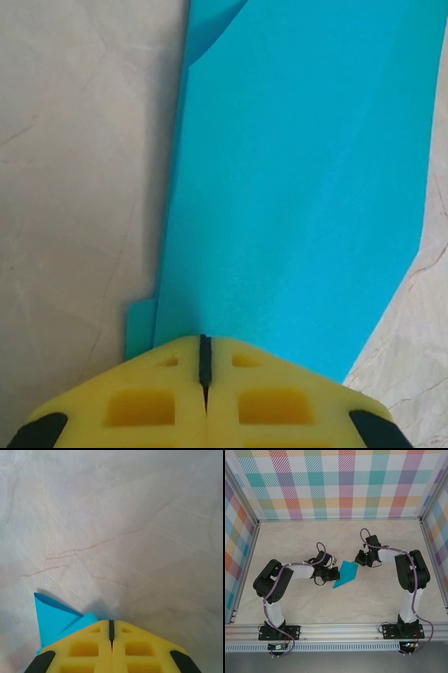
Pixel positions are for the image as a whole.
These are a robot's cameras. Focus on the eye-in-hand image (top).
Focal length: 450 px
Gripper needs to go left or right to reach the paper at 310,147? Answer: right
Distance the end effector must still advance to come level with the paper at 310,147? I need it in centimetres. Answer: 2.8
